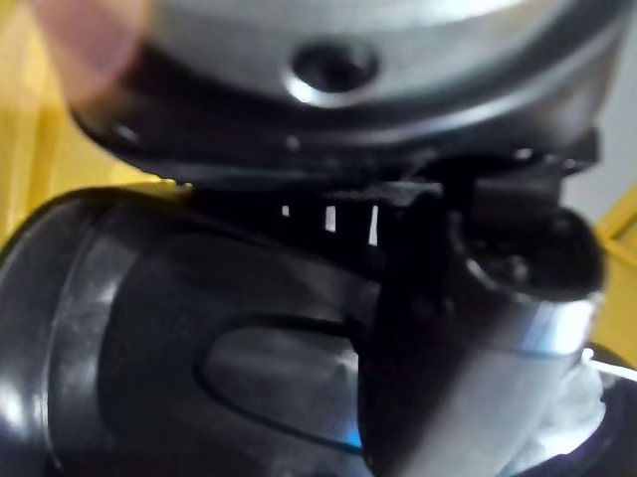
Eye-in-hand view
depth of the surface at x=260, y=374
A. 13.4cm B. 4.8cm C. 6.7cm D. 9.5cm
D. 9.5cm
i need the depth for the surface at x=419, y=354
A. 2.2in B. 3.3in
A. 2.2in
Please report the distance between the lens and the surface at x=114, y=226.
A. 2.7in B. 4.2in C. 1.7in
B. 4.2in
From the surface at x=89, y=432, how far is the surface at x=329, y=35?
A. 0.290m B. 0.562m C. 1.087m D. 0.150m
D. 0.150m
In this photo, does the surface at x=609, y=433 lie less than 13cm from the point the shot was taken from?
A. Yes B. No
B. No
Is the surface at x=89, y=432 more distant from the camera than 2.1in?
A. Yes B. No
A. Yes
